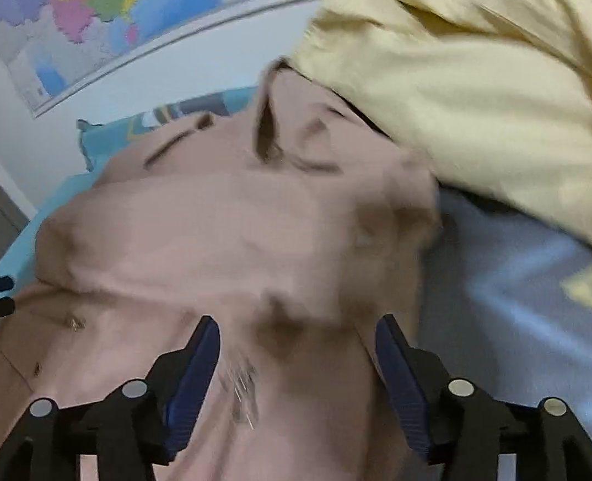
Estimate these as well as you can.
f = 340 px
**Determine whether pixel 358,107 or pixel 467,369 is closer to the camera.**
pixel 467,369

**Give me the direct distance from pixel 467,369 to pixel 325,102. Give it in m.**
0.194 meters

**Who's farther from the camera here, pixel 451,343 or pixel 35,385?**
pixel 35,385

